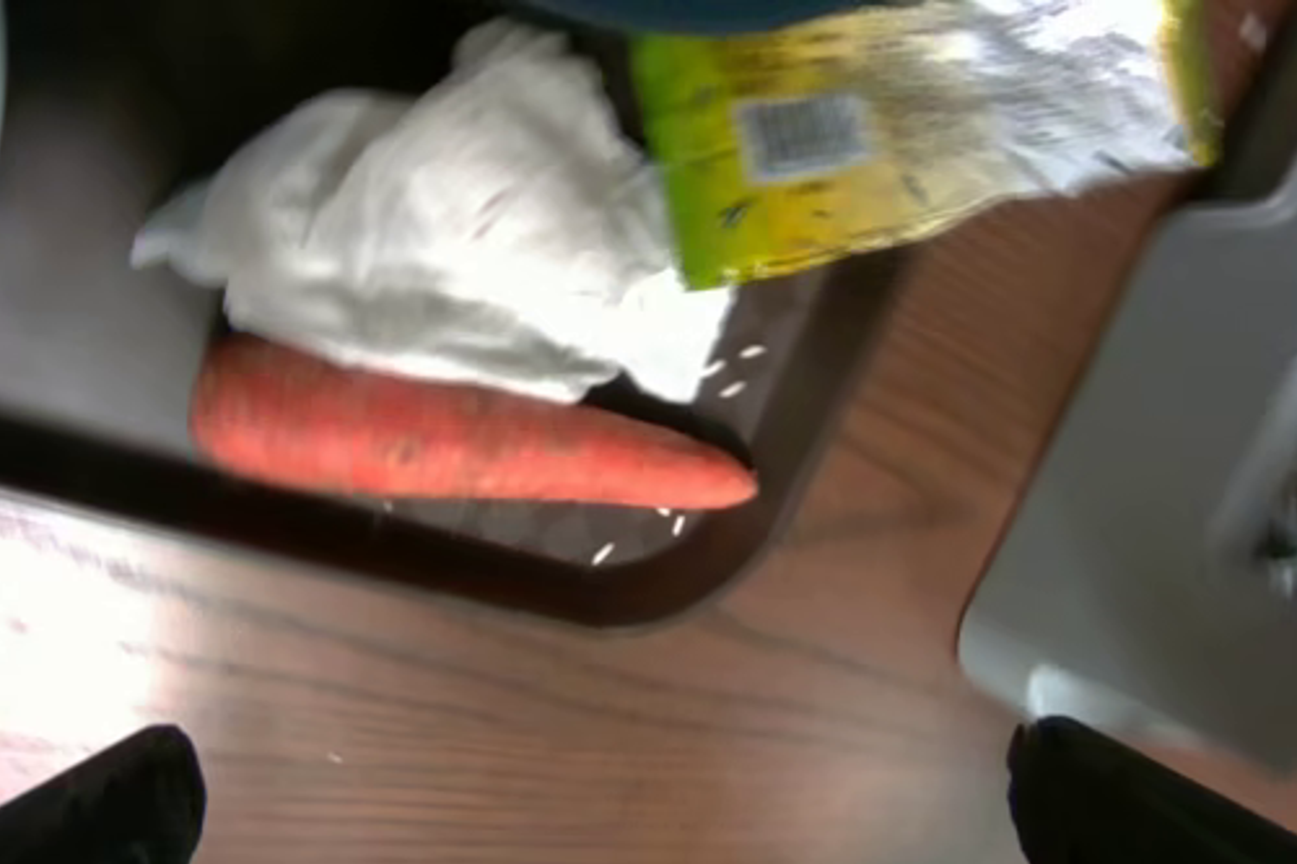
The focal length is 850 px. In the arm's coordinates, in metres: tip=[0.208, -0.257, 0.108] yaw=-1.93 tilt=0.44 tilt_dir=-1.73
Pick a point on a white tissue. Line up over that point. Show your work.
White tissue: pixel (431, 232)
Going straight down, the gripper lands at: (408, 474)
Offset right in the picture ~ 0.008 m
Offset up in the picture ~ 0.049 m
Picture right, in the arm's axes = (cos(yaw), sin(yaw)) = (cos(-1.93), sin(-1.93)) = (-0.352, -0.936)
Picture up, in the arm's axes = (-sin(yaw), cos(yaw)) = (0.936, -0.352)
Move = offset right * picture right + offset up * picture up = 0.008 * (-0.352, -0.936) + 0.049 * (0.936, -0.352) = (0.043, -0.025) m
New position = tip + move = (0.208, -0.257) + (0.043, -0.025) = (0.251, -0.282) m
Length of the move = sqrt(0.043**2 + (-0.025)**2) = 0.050 m
Already lined up (within 0.02 m)? 0.050 >= 0.02, so no
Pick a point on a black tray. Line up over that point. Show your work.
Black tray: pixel (27, 403)
Going straight down, the gripper lands at: (408, 474)
Offset right in the picture ~ -0.068 m
Offset up in the picture ~ 0.018 m
Picture right, in the arm's axes = (cos(yaw), sin(yaw)) = (cos(-1.93), sin(-1.93)) = (-0.352, -0.936)
Picture up, in the arm's axes = (-sin(yaw), cos(yaw)) = (0.936, -0.352)
Move = offset right * picture right + offset up * picture up = -0.068 * (-0.352, -0.936) + 0.018 * (0.936, -0.352) = (0.041, 0.057) m
New position = tip + move = (0.208, -0.257) + (0.041, 0.057) = (0.249, -0.200) m
Length of the move = sqrt(0.041**2 + 0.057**2) = 0.070 m
Already lined up (within 0.02 m)? 0.070 >= 0.02, so no
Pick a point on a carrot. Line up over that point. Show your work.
Carrot: pixel (304, 424)
Going straight down, the gripper lands at: (408, 474)
Offset right in the picture ~ -0.018 m
Offset up in the picture ~ 0.012 m
Picture right, in the arm's axes = (cos(yaw), sin(yaw)) = (cos(-1.93), sin(-1.93)) = (-0.352, -0.936)
Picture up, in the arm's axes = (-sin(yaw), cos(yaw)) = (0.936, -0.352)
Move = offset right * picture right + offset up * picture up = -0.018 * (-0.352, -0.936) + 0.012 * (0.936, -0.352) = (0.018, 0.013) m
New position = tip + move = (0.208, -0.257) + (0.018, 0.013) = (0.226, -0.244) m
Length of the move = sqrt(0.018**2 + 0.013**2) = 0.022 m
Already lined up (within 0.02 m)? 0.022 >= 0.02, so no
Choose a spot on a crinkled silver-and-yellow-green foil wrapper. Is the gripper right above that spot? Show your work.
Crinkled silver-and-yellow-green foil wrapper: pixel (846, 128)
Going straight down, the gripper lands at: (408, 474)
Offset right in the picture ~ 0.102 m
Offset up in the picture ~ 0.069 m
Picture right, in the arm's axes = (cos(yaw), sin(yaw)) = (cos(-1.93), sin(-1.93)) = (-0.352, -0.936)
Picture up, in the arm's axes = (-sin(yaw), cos(yaw)) = (0.936, -0.352)
Move = offset right * picture right + offset up * picture up = 0.102 * (-0.352, -0.936) + 0.069 * (0.936, -0.352) = (0.029, -0.120) m
New position = tip + move = (0.208, -0.257) + (0.029, -0.120) = (0.237, -0.377) m
Length of the move = sqrt(0.029**2 + (-0.120)**2) = 0.123 m
Lined up (within 0.02 m)? 0.123 >= 0.02, so no
